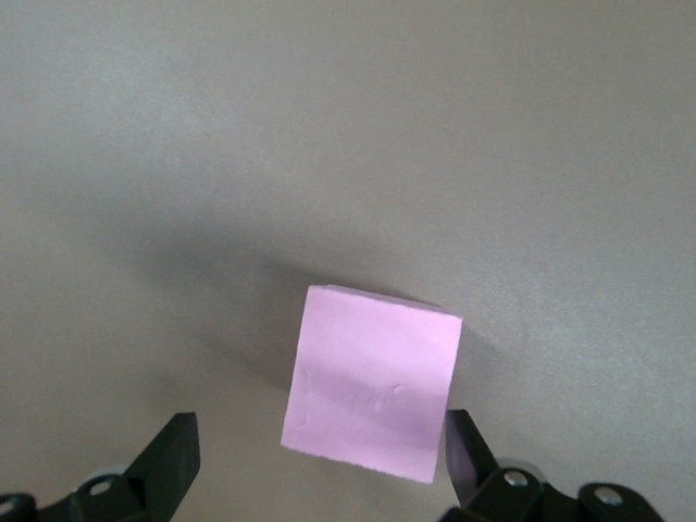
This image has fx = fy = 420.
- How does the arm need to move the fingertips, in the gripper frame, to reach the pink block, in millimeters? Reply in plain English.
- The gripper-frame move from the fingertips to the pink block is 20 millimetres right, 26 millimetres up and 2 millimetres back.
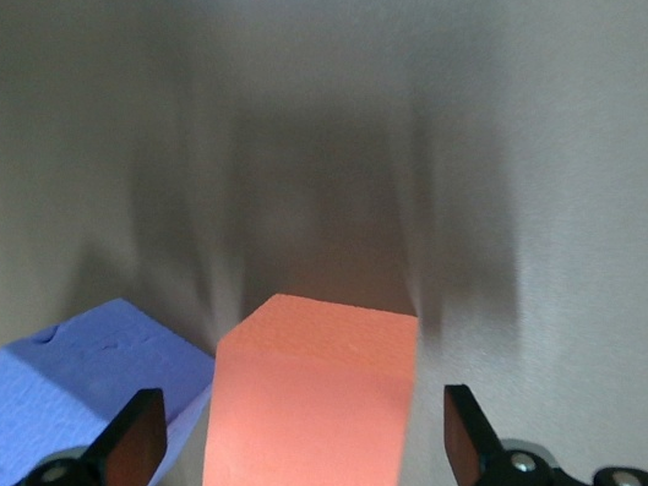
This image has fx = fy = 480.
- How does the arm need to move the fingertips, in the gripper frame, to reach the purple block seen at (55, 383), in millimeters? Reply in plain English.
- The gripper-frame move from the fingertips to the purple block seen at (55, 383) is 77 millimetres left, 10 millimetres up and 15 millimetres back.
